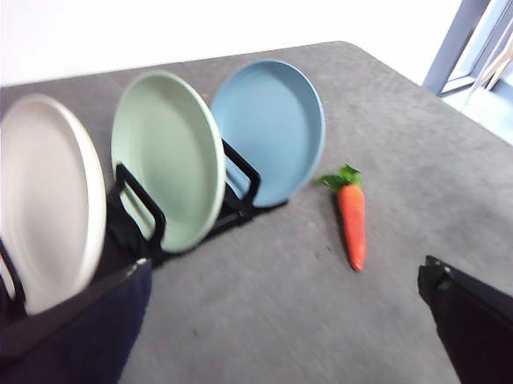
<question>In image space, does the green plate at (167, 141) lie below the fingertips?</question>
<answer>no</answer>
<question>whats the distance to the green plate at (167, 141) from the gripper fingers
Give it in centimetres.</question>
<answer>38.7 centimetres</answer>
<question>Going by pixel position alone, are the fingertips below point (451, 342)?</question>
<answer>no</answer>
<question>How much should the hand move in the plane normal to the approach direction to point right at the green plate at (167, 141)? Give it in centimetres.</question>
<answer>14.5 centimetres left, 4.2 centimetres down</answer>
